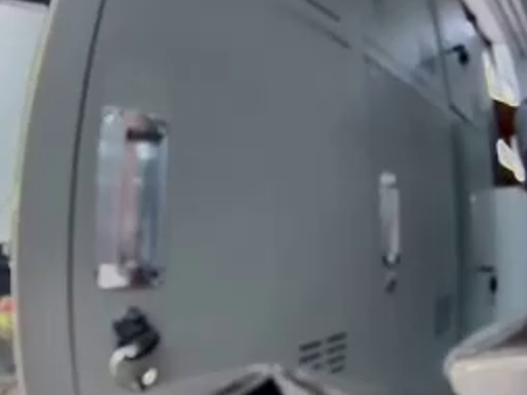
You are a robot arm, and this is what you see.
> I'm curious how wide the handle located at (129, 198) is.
4 centimeters.
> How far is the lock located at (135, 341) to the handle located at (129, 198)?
8 centimeters.
